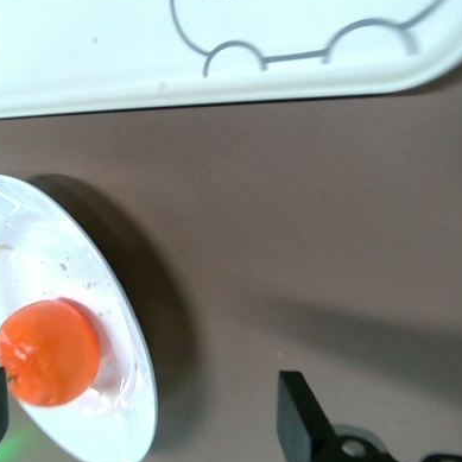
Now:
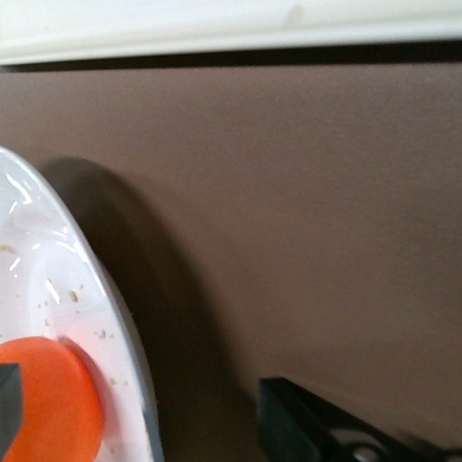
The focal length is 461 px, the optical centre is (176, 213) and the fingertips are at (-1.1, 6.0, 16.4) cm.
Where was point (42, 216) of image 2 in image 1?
[32, 216]
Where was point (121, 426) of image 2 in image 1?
[112, 345]
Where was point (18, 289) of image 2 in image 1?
[17, 275]
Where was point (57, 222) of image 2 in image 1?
[45, 218]
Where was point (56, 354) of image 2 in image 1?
[58, 306]
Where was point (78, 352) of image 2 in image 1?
[72, 302]
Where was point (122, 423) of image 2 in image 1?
[113, 342]
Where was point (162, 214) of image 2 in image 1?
[115, 199]
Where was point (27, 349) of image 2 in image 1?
[39, 306]
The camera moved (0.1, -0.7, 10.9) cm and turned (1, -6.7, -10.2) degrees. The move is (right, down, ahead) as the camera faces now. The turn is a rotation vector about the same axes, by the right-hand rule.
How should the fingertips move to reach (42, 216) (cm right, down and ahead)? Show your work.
Match in image 1: (32, 216)
Lens distortion: small
Corrected for the turn = (32, 216) rotated by (-1, 6.7, 10.2) degrees = (90, 204)
Disparity in x = 90 - 42 = 48 px
Pixels from centre = 90 - 176 = -86 px
Depth = (focal length · move right - pixels from centre · move ahead) / disparity = (461 · 0.1 - (-86) · 10.9) / 48 = (46.1 - (-937.4)) / 48 = 983.5 / 48 = 20.5 cm
Right of the camera = (x - centre x) · depth / focal length = (42 - 176) · 20.5 / 461 = -6.0 cm
Down from the camera = (y - centre y) · depth / focal length = (216 - 213) · 20.5 / 461 = 0.1 cm
From the fingertips = (right, down, depth) - fingertips = (-6.0, 0.1, 20.5) - (-1.1, 6.0, 16.4) = (-4.9, -5.9, 4.1) cm
Would the fingertips close on that exact spot? no
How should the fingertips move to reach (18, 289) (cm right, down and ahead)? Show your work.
Match in image 1: (17, 275)
Lens distortion: small
Corrected for the turn = (17, 275) rotated by (-1, 6.7, 10.2) degrees = (66, 257)
Disparity in x = 66 - 18 = 48 px
Pixels from centre = 66 - 176 = -110 px
Depth = (focal length · move right - pixels from centre · move ahead) / disparity = (461 · 0.1 - (-110) · 10.9) / 48 = (46.1 - (-1199)) / 48 = 1245.1 / 48 = 25.9 cm
Right of the camera = (x - centre x) · depth / focal length = (18 - 176) · 25.9 / 461 = -8.9 cm
Down from the camera = (y - centre y) · depth / focal length = (289 - 213) · 25.9 / 461 = 4.3 cm
From the fingertips = (right, down, depth) - fingertips = (-8.9, 4.3, 25.9) - (-1.1, 6.0, 16.4) = (-7.8, -1.7, 9.5) cm
Would the fingertips close on that exact spot? no
